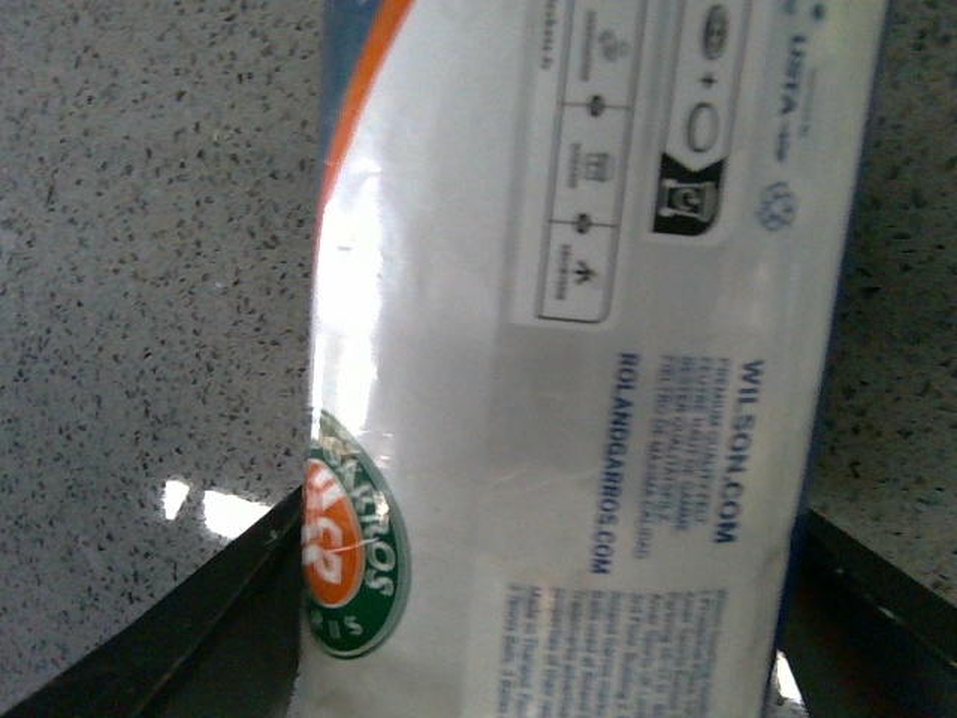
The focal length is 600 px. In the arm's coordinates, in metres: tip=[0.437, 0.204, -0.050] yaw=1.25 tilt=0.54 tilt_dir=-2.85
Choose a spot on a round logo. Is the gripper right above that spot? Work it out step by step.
Round logo: at (356, 554)
Going straight down, the gripper lands at: (525, 499)
Gap right in the picture ≈ -0.012 m
Gap up in the picture ≈ 0.001 m
Picture right, in the arm's axes = (cos(yaw), sin(yaw)) = (cos(1.25), sin(1.25)) = (0.315, 0.949)
Picture up, in the arm's axes = (-sin(yaw), cos(yaw)) = (-0.949, 0.315)
Move = gap right * picture right + gap up * picture up = -0.012 * (0.315, 0.949) + 0.001 * (-0.949, 0.315) = (-0.005, -0.011) m
Target = tip + move = (0.437, 0.204) + (-0.005, -0.011) = (0.432, 0.193) m
Length of the move = sqrt((-0.005)^2 + (-0.011)^2) = 0.012 m
Lined up (within 0.02 m)? 0.012 < 0.02, so yes
